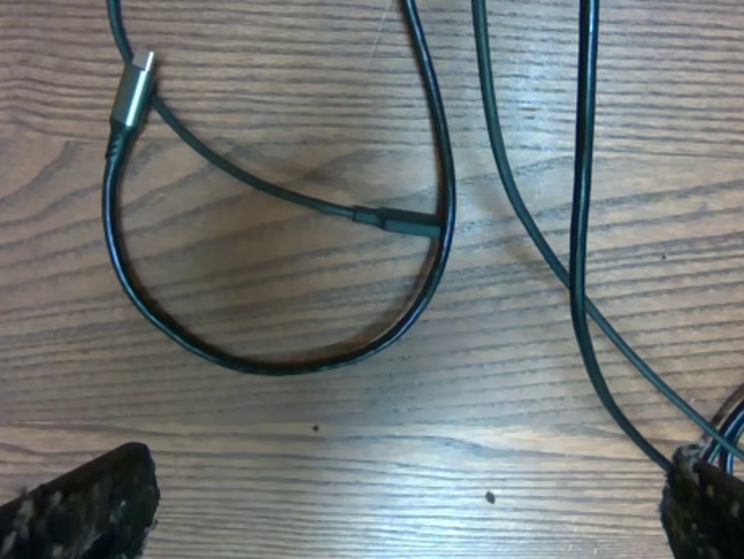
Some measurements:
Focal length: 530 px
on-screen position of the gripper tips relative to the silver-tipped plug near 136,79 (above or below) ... below
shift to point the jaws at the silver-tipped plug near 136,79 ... left: 10.2 centimeters, up: 5.8 centimeters
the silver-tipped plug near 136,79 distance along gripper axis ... 13.4 centimeters
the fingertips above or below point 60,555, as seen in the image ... above
